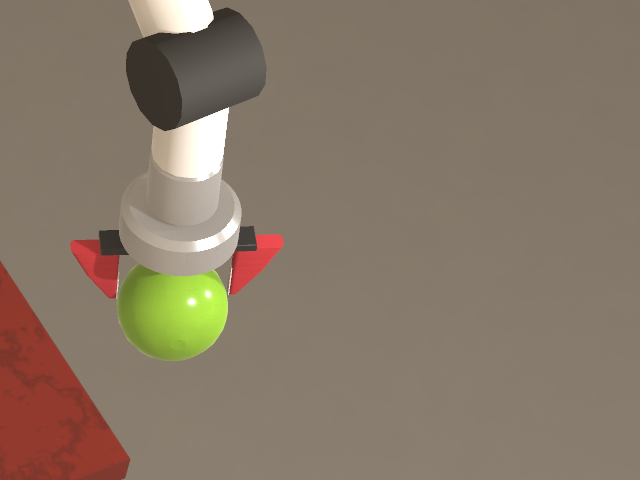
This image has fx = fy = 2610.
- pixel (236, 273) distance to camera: 1.69 m.
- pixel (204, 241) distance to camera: 1.62 m.
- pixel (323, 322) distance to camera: 3.15 m.
